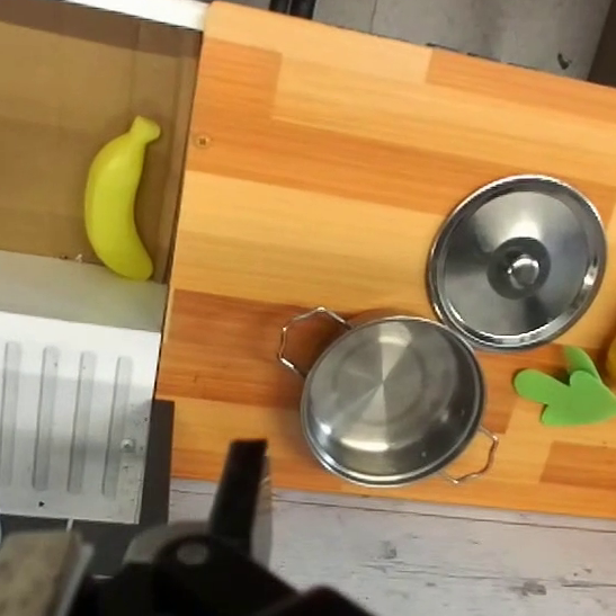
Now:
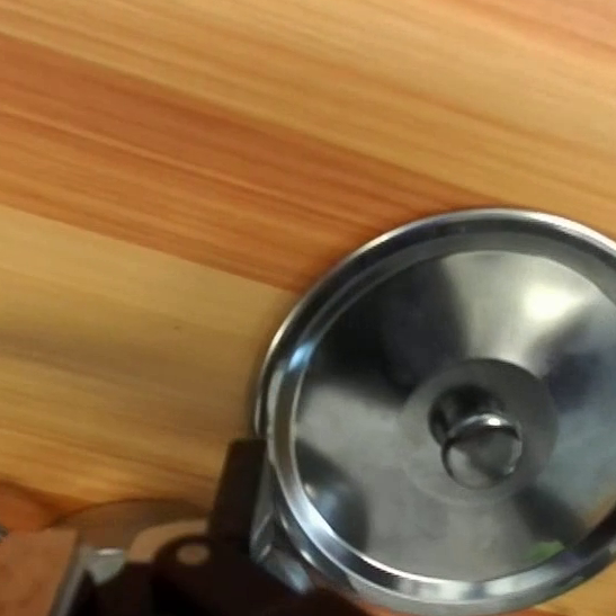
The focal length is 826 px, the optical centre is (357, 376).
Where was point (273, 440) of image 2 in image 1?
[431, 277]
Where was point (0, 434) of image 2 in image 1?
[321, 289]
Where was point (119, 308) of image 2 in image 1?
[368, 229]
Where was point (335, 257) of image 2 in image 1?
[451, 198]
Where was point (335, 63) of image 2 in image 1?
[447, 123]
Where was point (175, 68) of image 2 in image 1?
[388, 133]
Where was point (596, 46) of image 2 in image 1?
[544, 104]
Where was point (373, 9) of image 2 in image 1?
[460, 101]
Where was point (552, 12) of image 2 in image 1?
[527, 94]
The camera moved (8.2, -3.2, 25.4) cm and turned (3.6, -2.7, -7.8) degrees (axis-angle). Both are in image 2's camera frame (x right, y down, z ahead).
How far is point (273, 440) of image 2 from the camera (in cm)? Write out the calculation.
Same point in image 1: (431, 277)
Lens distortion: small
Without the rotation = (431, 277) rotated by (-3.6, 2.7, 7.8) degrees = (479, 342)
Parallax in x = 479 - 273 = 206 px
Pixels from centre = 479 - 357 = 122 px
Depth = (focal length · move right - pixels from centre · move ahead) / parallax = (826 · 8.2 - 122 · 25.4) / 206 = (6773.2 - 3098.8) / 206 = 3674.4 / 206 = 17.8 cm
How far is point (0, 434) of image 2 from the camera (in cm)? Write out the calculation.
Same point in image 1: (321, 289)
Lens distortion: small
Without the rotation = (321, 289) rotated by (-3.6, 2.7, 7.8) degrees = (368, 340)
Parallax in x = 368 - 0 = 368 px
Pixels from centre = 368 - 357 = 11 px
Depth = (focal length · move right - pixels from centre · move ahead) / parallax = (826 · 8.2 - 11 · 25.4) / 368 = (6773.2 - 279.4) / 368 = 6493.8 / 368 = 17.6 cm
